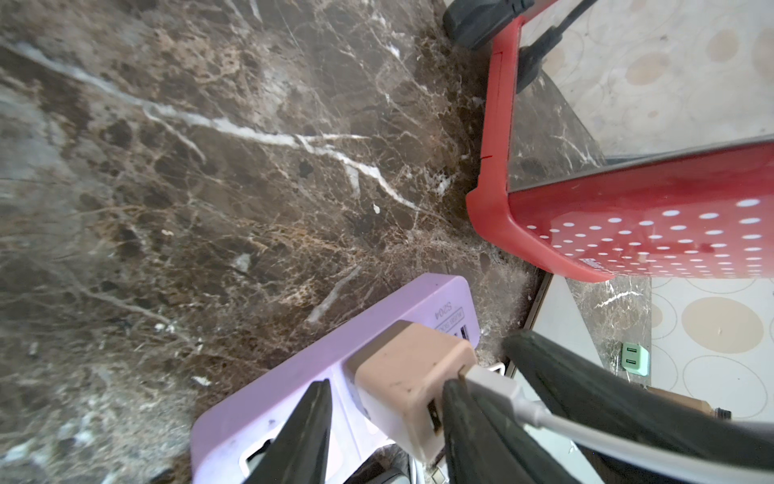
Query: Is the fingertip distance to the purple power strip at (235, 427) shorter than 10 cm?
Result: Yes.
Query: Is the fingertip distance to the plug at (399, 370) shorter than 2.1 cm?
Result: Yes.
